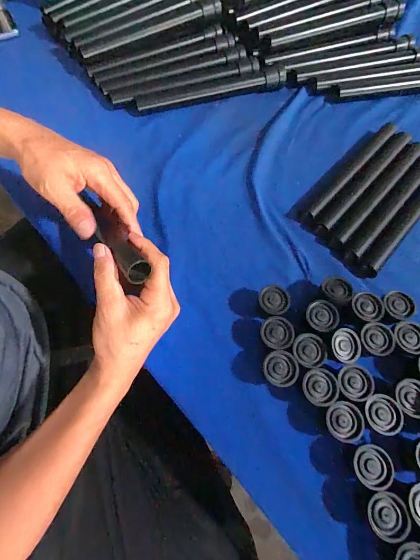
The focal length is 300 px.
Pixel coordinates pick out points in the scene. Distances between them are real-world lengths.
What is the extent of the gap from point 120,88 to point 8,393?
1.486ft

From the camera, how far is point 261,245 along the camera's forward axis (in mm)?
400

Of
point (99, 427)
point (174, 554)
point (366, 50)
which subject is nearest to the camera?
point (99, 427)

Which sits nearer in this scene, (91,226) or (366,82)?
(91,226)

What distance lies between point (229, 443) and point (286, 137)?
422 mm

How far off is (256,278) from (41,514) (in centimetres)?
31.2

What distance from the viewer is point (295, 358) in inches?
12.12

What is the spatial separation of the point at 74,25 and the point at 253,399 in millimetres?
629

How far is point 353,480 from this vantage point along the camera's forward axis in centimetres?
29.1

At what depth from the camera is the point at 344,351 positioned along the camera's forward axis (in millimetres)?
309

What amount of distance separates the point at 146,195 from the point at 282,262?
0.216 meters

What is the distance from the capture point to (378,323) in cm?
32.2

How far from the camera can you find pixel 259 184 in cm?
42.8

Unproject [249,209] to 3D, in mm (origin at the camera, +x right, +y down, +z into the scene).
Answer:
(56, -99, 419)

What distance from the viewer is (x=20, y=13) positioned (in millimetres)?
551

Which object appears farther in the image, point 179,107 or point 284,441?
point 179,107

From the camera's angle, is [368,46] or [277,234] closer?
[277,234]

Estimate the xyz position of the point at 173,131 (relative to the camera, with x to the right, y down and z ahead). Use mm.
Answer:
(-57, -230, 464)

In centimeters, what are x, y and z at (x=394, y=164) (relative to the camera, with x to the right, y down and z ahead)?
(26.3, -16.5, 42.9)

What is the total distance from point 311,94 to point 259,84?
8.9cm

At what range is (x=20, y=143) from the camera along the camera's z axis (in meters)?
0.282

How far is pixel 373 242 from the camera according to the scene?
1.238ft

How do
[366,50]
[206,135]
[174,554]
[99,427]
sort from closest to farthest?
[99,427]
[174,554]
[206,135]
[366,50]
